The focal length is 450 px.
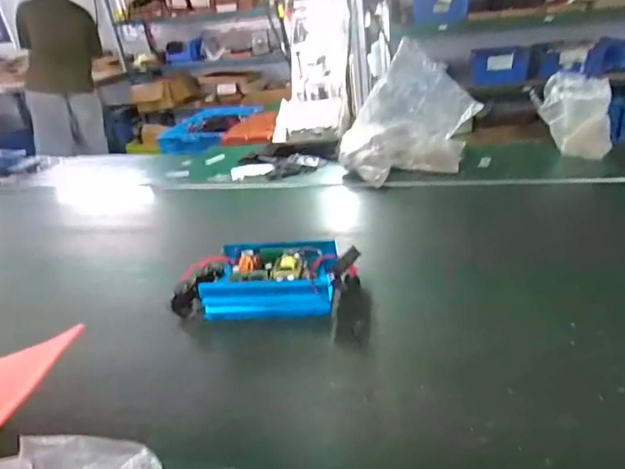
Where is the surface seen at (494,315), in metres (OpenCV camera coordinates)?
(0.501, 0.225, 1.201)

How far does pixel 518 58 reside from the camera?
224.1 cm

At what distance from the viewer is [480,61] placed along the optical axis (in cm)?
231.7

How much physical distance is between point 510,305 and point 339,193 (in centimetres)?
75.1

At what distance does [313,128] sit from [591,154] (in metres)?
0.767

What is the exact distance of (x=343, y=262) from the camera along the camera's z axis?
738mm

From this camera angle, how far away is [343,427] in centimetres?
75.0

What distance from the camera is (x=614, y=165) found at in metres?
0.992

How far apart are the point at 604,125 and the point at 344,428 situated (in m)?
0.911

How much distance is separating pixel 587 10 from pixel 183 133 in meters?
1.995

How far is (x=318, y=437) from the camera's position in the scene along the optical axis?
763 mm

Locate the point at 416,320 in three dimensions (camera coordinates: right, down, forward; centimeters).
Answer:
(30.7, 25.3, 130.3)

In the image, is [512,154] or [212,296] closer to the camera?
[212,296]

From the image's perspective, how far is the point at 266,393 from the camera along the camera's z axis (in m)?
0.780

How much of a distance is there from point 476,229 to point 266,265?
0.662 m

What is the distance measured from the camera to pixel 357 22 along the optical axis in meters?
1.165

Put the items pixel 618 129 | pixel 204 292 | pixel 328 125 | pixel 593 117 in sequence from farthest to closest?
pixel 618 129 > pixel 328 125 > pixel 593 117 > pixel 204 292

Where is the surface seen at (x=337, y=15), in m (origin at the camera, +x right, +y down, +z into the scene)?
(0.080, -0.684, 1.404)

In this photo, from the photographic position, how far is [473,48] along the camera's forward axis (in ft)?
7.851

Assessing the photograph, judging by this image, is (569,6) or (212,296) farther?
(569,6)

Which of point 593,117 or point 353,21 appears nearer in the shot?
point 593,117

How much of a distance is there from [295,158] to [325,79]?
0.408 meters

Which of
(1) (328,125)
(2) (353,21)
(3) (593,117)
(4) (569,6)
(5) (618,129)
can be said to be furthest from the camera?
(5) (618,129)
